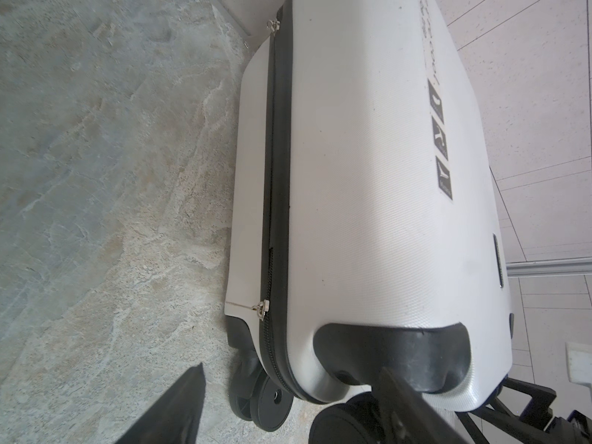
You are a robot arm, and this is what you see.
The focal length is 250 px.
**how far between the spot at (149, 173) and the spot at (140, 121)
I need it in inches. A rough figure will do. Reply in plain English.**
Measured point to point, the spot at (149, 173) and the spot at (140, 121) are 2 in apart.

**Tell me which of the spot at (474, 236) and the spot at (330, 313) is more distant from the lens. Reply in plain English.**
Between the spot at (474, 236) and the spot at (330, 313), the one lying at greater depth is the spot at (474, 236).

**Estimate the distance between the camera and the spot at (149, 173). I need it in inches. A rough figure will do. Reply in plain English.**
The spot at (149, 173) appears at a camera distance of 10 in.

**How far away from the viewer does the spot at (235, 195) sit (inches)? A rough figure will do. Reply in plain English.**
Seen from the camera, the spot at (235, 195) lies at a depth of 11 in.

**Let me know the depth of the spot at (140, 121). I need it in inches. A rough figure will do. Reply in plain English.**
The estimated depth of the spot at (140, 121) from the camera is 10 in.

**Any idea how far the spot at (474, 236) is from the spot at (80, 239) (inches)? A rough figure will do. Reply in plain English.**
The Euclidean distance from the spot at (474, 236) to the spot at (80, 239) measures 12 in.

